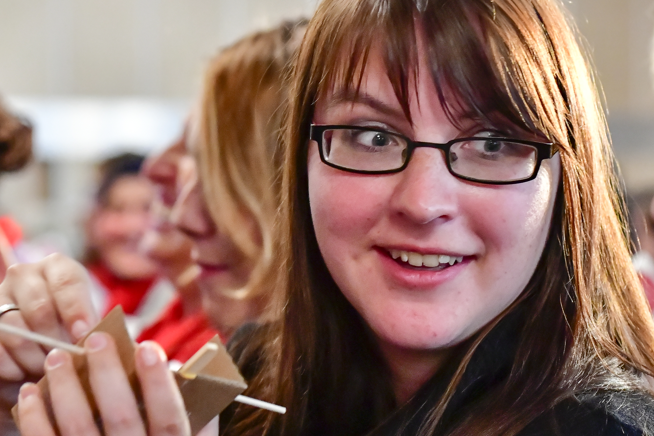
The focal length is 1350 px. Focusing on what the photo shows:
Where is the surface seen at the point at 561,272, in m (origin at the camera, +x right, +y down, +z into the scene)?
(0.22, 0.05, 1.26)

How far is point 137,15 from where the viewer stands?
748cm

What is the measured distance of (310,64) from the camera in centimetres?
132

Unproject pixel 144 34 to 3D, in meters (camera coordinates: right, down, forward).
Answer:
(-1.01, -1.01, 7.49)

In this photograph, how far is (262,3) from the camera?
7.48m

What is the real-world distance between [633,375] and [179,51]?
254 inches

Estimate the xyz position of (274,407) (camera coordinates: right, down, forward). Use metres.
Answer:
(-0.04, 0.14, 1.01)

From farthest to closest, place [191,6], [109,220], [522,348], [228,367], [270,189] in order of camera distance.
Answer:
[191,6] → [109,220] → [270,189] → [522,348] → [228,367]

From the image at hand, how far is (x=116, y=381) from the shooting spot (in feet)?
3.20

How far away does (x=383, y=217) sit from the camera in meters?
1.24

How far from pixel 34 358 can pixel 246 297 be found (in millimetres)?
578

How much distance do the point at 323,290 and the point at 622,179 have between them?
39 cm

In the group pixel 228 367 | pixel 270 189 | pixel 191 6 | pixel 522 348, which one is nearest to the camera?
pixel 228 367

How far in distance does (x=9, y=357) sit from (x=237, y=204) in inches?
24.6

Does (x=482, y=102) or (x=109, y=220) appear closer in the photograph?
(x=482, y=102)

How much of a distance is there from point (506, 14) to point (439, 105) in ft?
0.33

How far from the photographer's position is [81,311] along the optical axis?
3.91ft

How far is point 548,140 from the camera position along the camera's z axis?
122 cm

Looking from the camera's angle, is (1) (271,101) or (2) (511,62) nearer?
(2) (511,62)

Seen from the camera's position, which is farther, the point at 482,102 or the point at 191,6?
the point at 191,6

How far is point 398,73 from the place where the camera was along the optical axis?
1.21 metres

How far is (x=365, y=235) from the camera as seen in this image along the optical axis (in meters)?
1.26

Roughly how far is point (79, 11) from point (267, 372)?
621 centimetres
